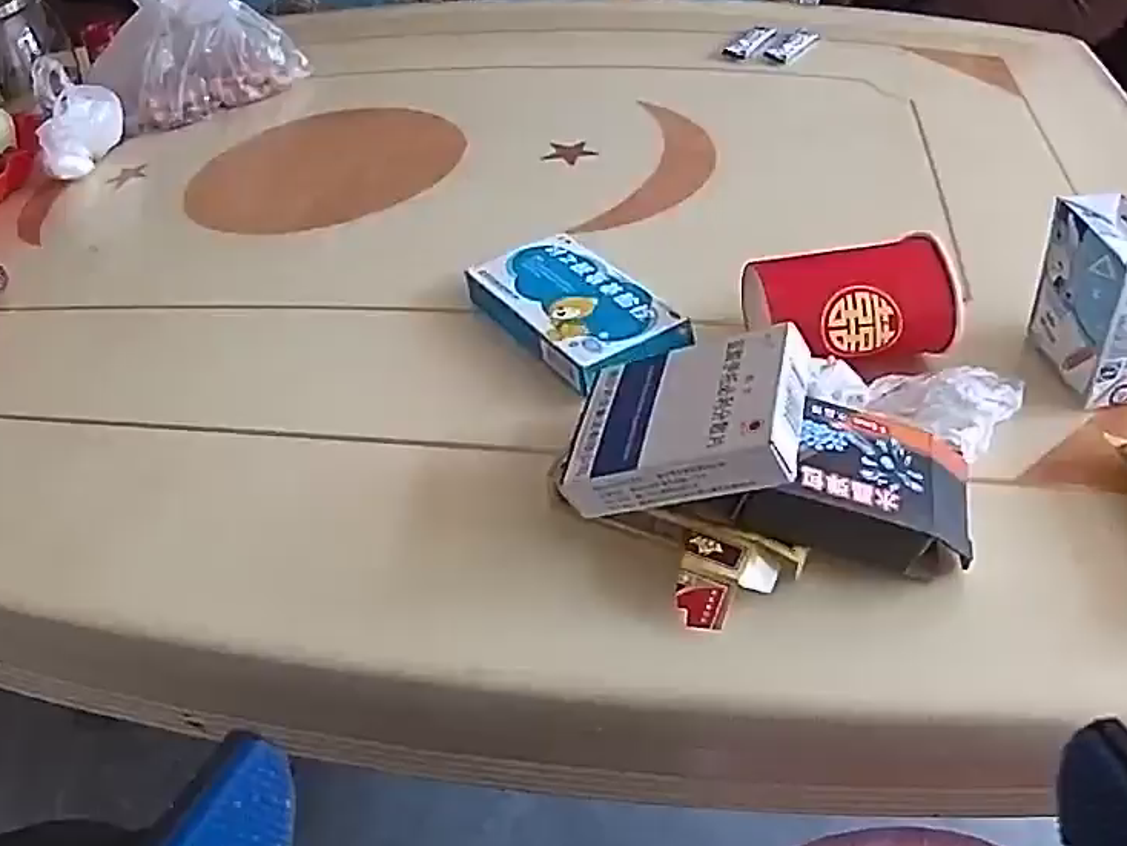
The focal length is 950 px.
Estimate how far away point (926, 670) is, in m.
0.33
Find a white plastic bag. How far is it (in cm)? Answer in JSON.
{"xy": [197, 51], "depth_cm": 67.0}
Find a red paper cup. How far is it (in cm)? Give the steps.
Pixel: (888, 301)
Opposite edges: (842, 248), (863, 368)
Span in the image = √((863 - 842)² + (368 - 248)²) = 122 px
Real span ≈ 5.4 cm
Depth = focal length · real span / span in the image = 950 · 5.4 / 122 = 42.0 cm
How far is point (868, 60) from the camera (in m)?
0.75
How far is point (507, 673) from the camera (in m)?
0.33
